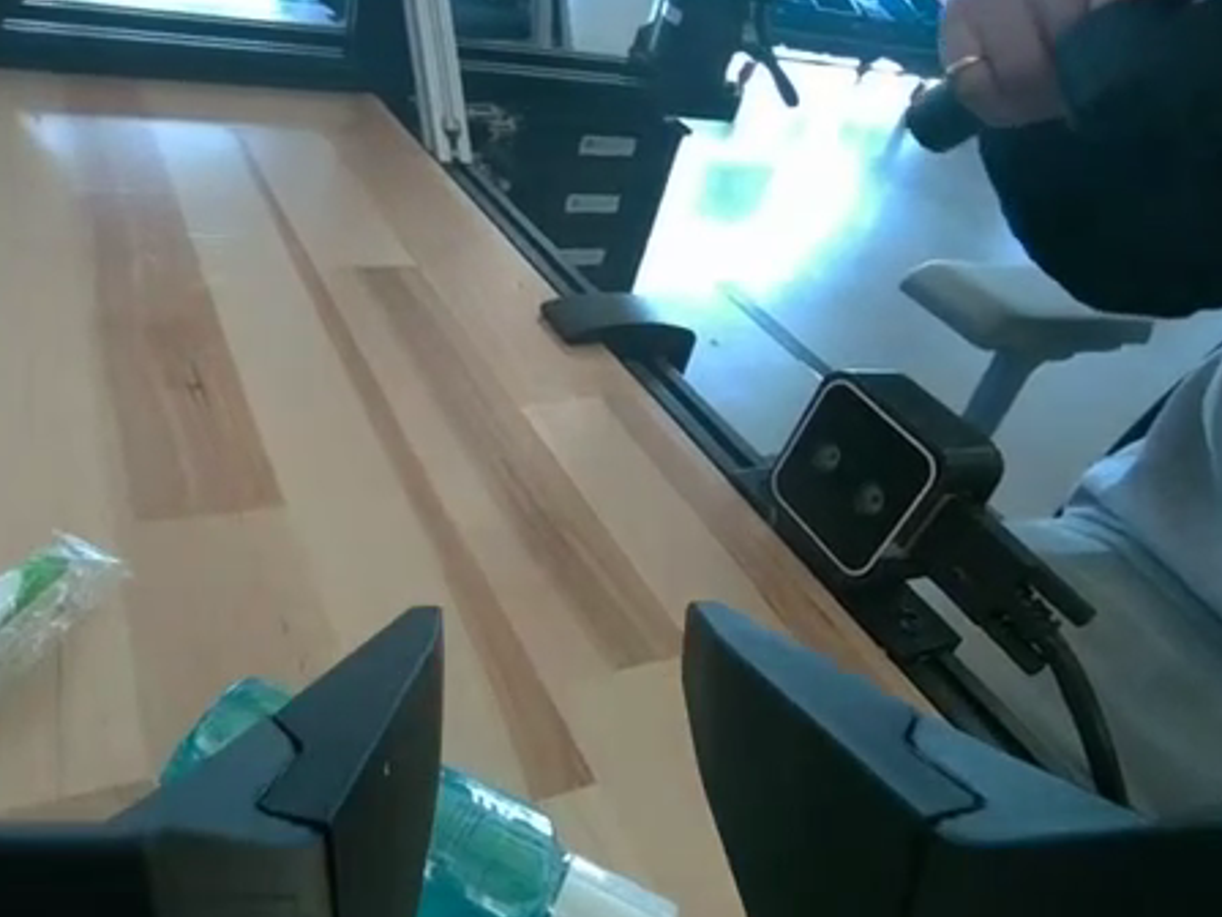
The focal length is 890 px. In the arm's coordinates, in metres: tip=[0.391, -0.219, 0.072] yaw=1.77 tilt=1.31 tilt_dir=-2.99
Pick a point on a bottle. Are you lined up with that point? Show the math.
Bottle: pixel (522, 901)
Where the gripper would land if it went straight down: (489, 885)
Error right in the picture ≈ 0.006 m
Error up in the picture ≈ -0.001 m
Picture right, in the arm's axes = (cos(yaw), sin(yaw)) = (cos(1.77), sin(1.77)) = (-0.198, 0.980)
Picture up, in the arm's axes = (-sin(yaw), cos(yaw)) = (-0.980, -0.198)
Move = error right × picture right + error up × picture up = 0.006 × (-0.198, 0.980) + (-0.001) × (-0.980, -0.198) = (0.000, 0.006) m
Target = tip + move = (0.391, -0.219) + (0.000, 0.006) = (0.391, -0.213) m
Length of the move = √(0.000² + 0.006²) = 0.006 m
Lined up (within 0.02 m)? 0.006 < 0.02, so yes
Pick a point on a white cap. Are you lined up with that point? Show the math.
White cap: pixel (612, 901)
Where the gripper would land if it went straight down: (489, 885)
Error right in the picture ≈ 0.022 m
Error up in the picture ≈ 0.001 m
Picture right, in the arm's axes = (cos(yaw), sin(yaw)) = (cos(1.77), sin(1.77)) = (-0.198, 0.980)
Picture up, in the arm's axes = (-sin(yaw), cos(yaw)) = (-0.980, -0.198)
Move = error right × picture right + error up × picture up = 0.022 × (-0.198, 0.980) + 0.001 × (-0.980, -0.198) = (-0.005, 0.021) m
Target = tip + move = (0.391, -0.219) + (-0.005, 0.021) = (0.386, -0.198) m
Length of the move = √((-0.005)² + 0.021²) = 0.022 m
Lined up (within 0.02 m)? 0.022 ≥ 0.02, so no
